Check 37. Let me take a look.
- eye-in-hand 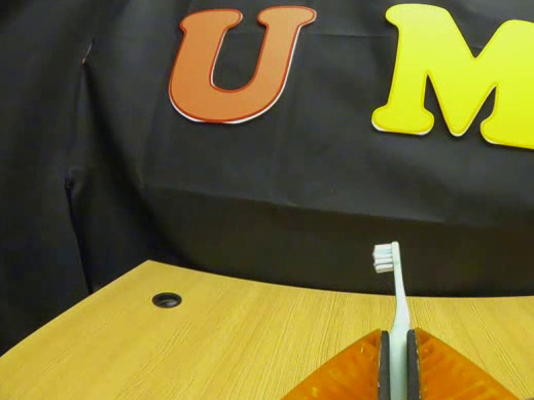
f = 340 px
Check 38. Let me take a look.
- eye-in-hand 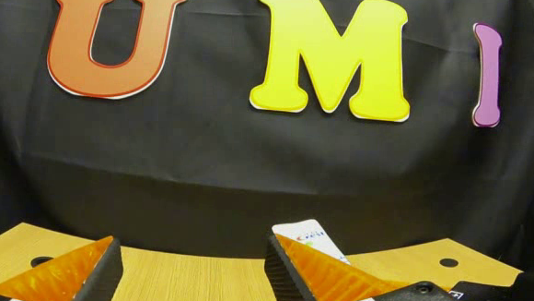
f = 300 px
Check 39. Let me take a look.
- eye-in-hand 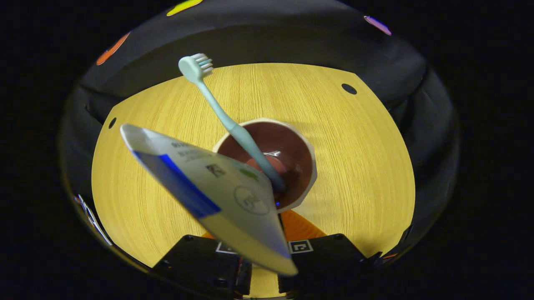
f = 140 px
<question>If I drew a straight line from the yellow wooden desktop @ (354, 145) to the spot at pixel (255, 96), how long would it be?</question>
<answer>37.6 cm.</answer>
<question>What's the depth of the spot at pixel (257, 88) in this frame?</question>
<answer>43.1 cm.</answer>
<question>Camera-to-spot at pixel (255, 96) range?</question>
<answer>41.6 cm.</answer>
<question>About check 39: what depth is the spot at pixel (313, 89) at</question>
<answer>43.4 cm.</answer>
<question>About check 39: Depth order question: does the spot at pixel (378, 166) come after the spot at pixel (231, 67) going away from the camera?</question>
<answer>Nope.</answer>
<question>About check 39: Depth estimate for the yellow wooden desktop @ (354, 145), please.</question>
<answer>35.6 cm.</answer>
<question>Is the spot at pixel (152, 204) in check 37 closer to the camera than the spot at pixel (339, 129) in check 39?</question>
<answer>Nope.</answer>
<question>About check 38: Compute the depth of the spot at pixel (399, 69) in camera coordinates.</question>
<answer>57.1 cm.</answer>
